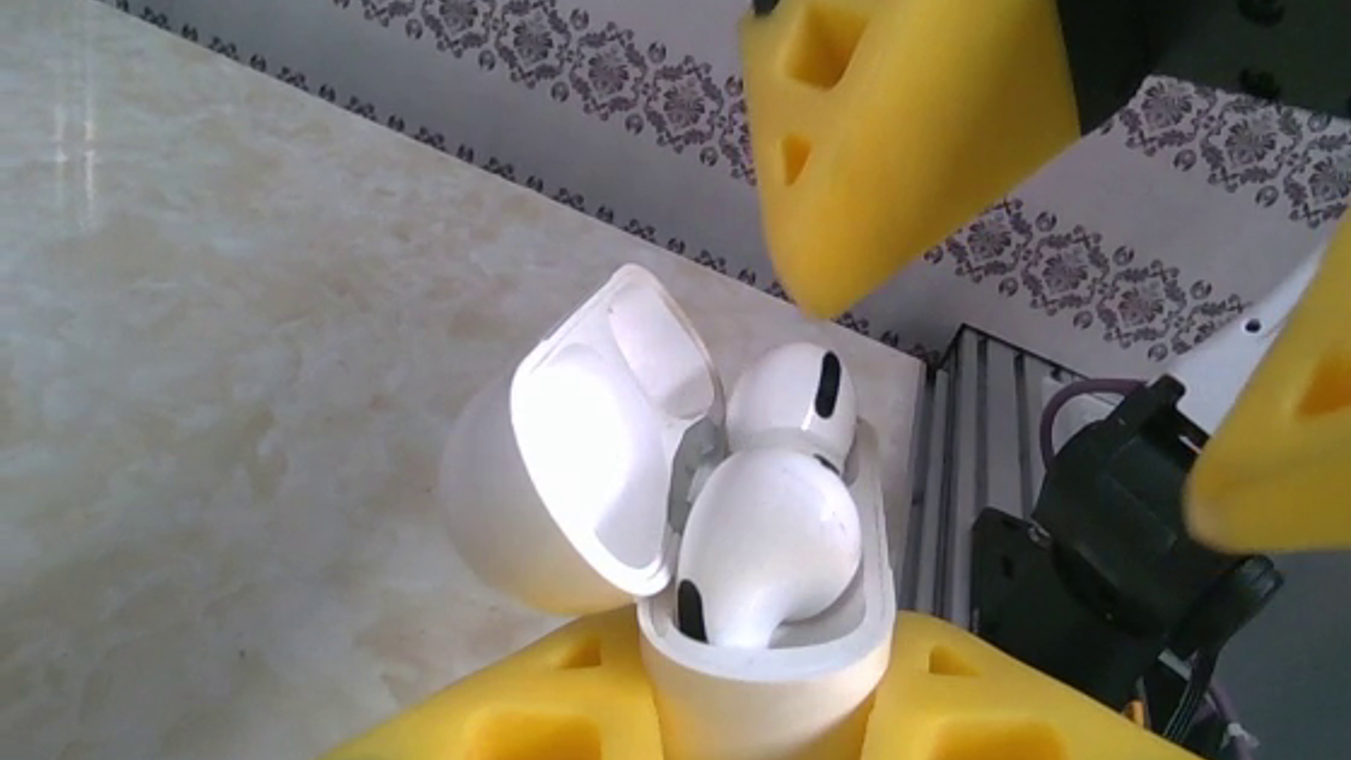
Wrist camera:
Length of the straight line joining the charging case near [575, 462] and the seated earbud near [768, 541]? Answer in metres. 0.016 metres.
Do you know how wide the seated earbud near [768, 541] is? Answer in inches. 0.6 inches.
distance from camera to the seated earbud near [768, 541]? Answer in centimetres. 7.5 centimetres.
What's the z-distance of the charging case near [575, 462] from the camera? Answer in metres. 0.075 metres.
